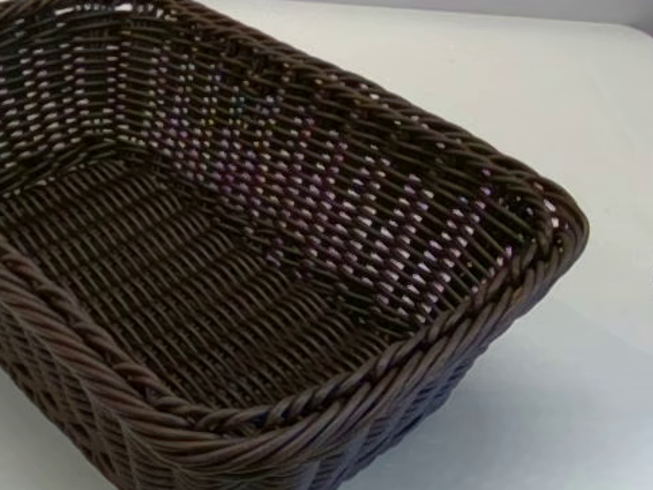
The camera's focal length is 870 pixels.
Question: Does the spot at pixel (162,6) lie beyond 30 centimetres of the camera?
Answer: Yes

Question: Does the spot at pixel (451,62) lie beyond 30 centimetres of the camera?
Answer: Yes

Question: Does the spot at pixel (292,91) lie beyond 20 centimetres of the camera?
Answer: Yes

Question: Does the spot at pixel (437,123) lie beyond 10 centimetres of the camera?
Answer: Yes

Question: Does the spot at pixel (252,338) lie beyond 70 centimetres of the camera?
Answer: No

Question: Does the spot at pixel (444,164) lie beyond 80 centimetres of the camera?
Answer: No

